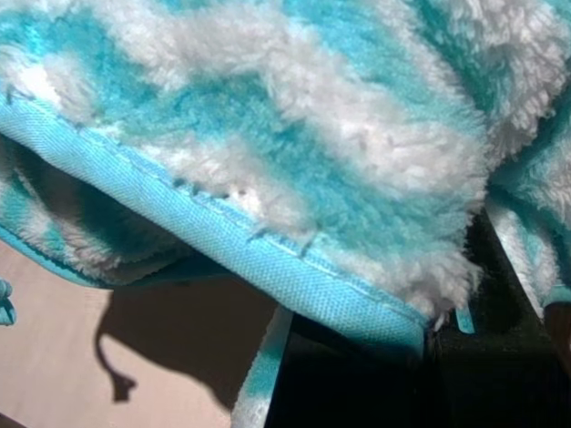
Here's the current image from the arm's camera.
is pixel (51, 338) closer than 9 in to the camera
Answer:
no
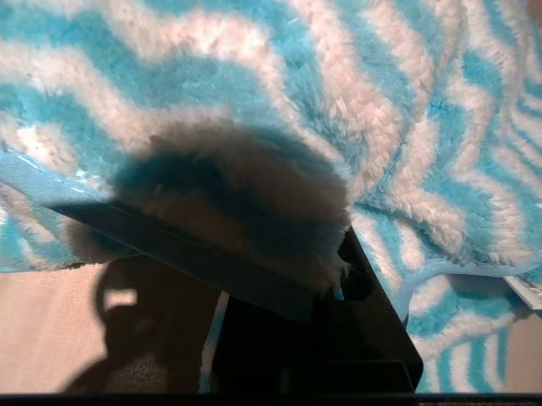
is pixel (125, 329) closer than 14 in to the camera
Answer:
yes
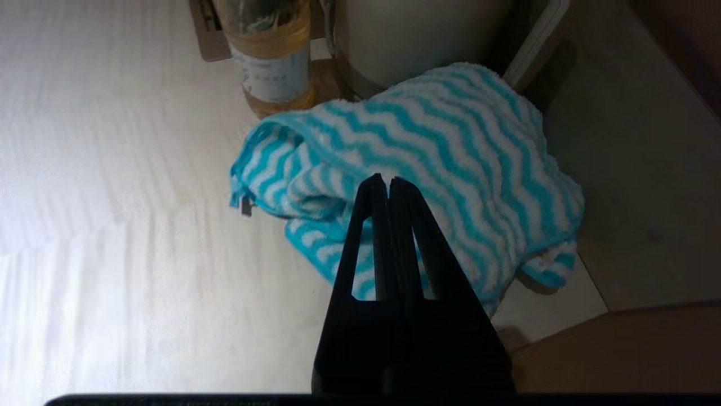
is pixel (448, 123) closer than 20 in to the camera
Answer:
yes
